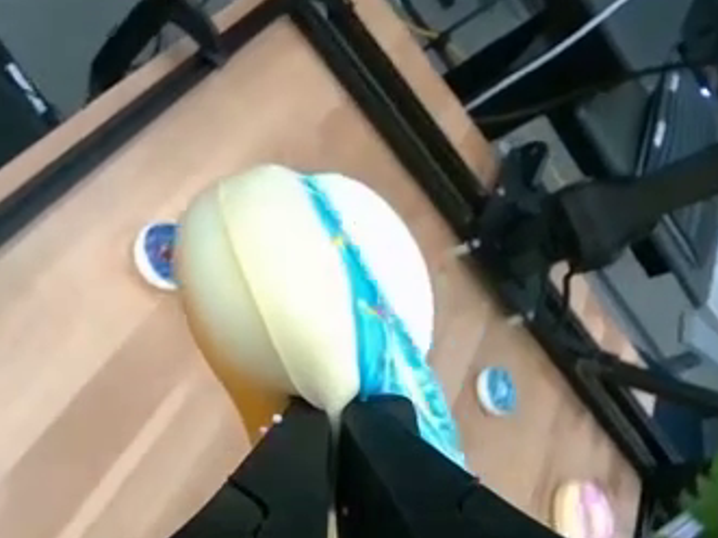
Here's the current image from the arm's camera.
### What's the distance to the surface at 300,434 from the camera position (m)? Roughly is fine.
0.08 m.

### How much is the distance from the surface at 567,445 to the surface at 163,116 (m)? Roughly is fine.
0.57 m.

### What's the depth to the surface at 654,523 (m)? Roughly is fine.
0.89 m.

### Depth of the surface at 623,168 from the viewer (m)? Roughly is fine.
1.01 m.

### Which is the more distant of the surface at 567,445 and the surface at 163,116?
The surface at 567,445.

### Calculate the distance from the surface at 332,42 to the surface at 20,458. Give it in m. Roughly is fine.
0.51 m.

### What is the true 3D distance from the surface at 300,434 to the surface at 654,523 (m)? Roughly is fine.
0.93 m.

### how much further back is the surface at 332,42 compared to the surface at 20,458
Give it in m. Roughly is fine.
0.34 m.

